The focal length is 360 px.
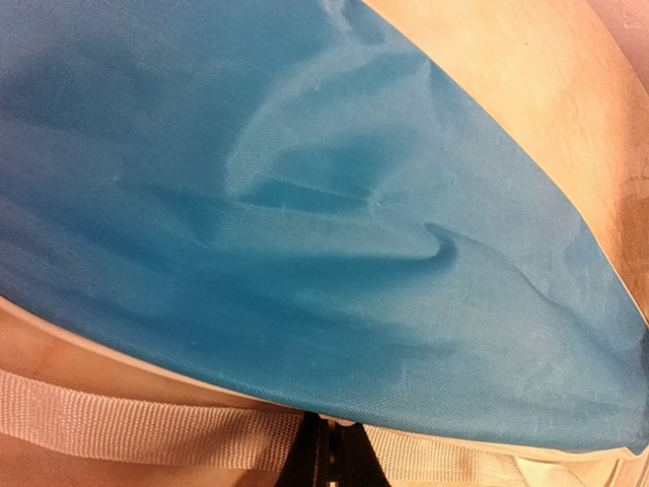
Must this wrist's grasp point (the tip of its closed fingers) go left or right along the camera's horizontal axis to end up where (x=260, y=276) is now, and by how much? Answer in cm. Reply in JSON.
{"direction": "left", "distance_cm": 2.0}

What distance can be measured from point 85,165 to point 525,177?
0.184 m

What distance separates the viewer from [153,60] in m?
0.100

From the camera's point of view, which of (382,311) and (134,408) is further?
(382,311)

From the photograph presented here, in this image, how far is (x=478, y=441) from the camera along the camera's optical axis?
10.8 centimetres

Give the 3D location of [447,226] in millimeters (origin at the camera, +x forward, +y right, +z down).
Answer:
(130, 46, -7)

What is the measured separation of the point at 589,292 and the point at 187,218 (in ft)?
0.673

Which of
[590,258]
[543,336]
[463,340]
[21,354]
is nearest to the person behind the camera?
[21,354]

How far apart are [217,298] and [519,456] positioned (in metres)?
0.137

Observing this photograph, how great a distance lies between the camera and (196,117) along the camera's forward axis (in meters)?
0.104

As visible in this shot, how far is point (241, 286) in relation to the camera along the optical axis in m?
0.098

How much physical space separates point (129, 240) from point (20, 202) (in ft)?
0.122

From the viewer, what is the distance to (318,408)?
0.293 ft

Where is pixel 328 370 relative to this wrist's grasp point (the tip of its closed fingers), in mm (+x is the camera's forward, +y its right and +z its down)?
(1, -1, -16)

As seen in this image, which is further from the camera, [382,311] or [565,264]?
[565,264]

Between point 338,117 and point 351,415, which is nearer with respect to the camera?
point 351,415

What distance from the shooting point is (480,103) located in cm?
15.6

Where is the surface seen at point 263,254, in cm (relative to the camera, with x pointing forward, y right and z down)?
(10.2, -1.8, 0.3)

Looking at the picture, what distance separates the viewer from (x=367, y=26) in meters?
0.139

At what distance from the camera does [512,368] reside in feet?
0.413

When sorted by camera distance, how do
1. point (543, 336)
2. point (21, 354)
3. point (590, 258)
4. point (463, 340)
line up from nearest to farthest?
point (21, 354) < point (463, 340) < point (543, 336) < point (590, 258)

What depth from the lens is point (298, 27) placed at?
12.5cm

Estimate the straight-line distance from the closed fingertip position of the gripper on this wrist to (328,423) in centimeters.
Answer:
1.4

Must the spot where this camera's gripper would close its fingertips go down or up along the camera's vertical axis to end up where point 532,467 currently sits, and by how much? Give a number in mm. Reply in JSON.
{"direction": "down", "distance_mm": 51}

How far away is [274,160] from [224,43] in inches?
2.00

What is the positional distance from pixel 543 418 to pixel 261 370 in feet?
0.415

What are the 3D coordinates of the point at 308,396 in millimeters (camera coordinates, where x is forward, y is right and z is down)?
(91, -4, 41)
